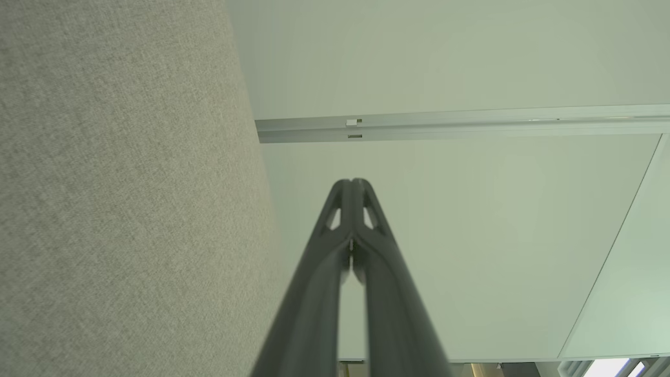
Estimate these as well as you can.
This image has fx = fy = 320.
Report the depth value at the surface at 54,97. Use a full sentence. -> The z-distance from the camera to the surface at 54,97 is 14.4 cm.
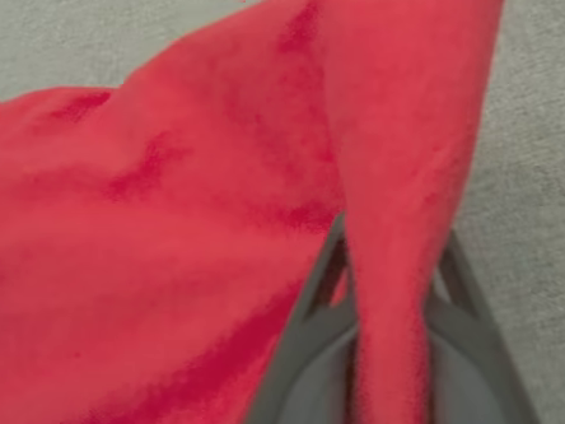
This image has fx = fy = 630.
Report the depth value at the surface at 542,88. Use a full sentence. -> The z-distance from the camera to the surface at 542,88 is 16.6 cm.
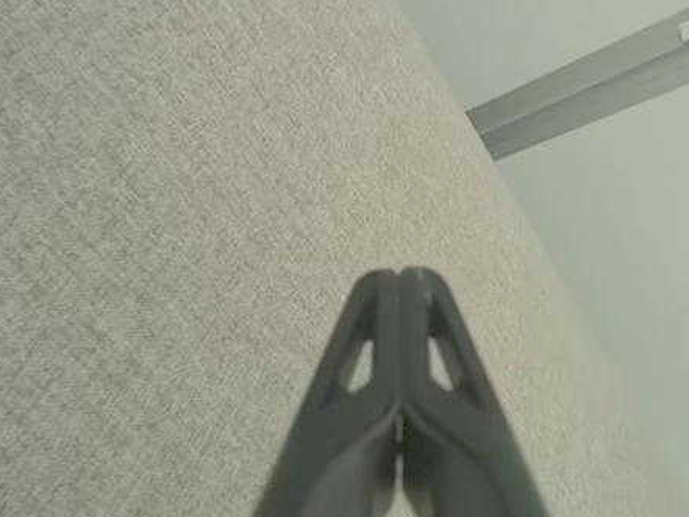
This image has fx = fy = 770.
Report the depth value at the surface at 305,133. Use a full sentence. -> The z-distance from the camera to the surface at 305,133 is 26.3 cm.
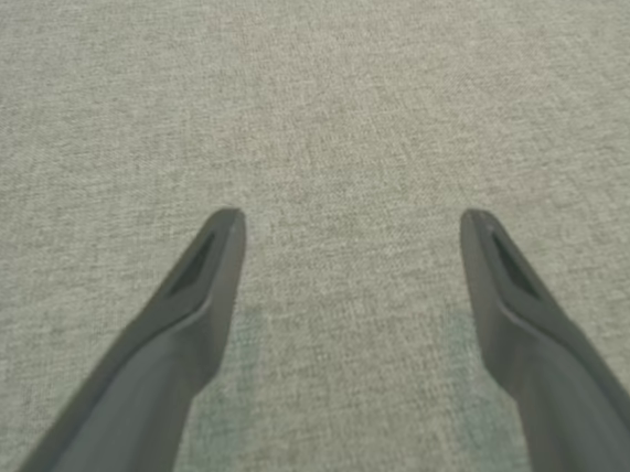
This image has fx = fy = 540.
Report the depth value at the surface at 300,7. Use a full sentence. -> The z-distance from the camera to the surface at 300,7 is 20.8 cm.
